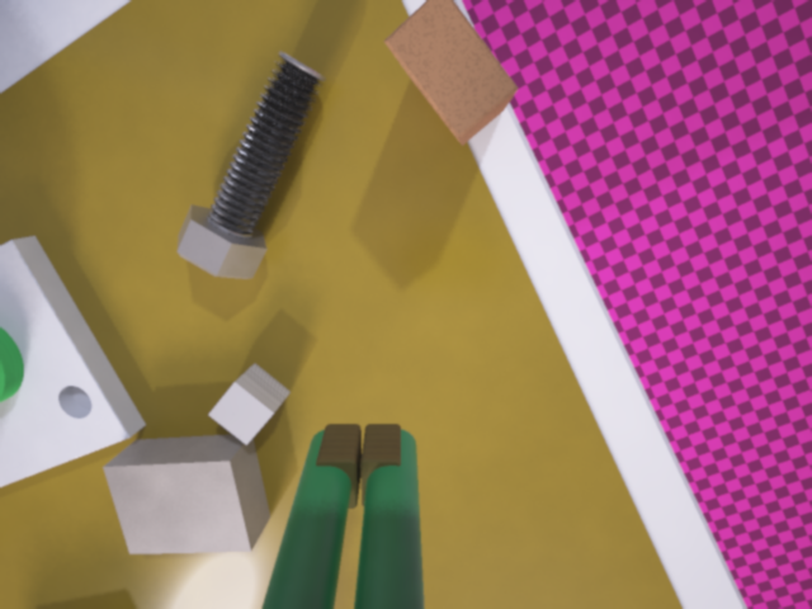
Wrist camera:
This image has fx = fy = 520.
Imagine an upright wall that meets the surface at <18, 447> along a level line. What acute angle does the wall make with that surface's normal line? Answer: 0 degrees
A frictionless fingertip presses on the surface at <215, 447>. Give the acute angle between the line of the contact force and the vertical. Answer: 90 degrees
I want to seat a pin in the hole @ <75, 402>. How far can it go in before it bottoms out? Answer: 0.9 centimeters
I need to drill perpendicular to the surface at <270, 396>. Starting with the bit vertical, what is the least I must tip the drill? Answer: 90 degrees
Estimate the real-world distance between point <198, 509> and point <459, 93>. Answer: 21.6 centimeters
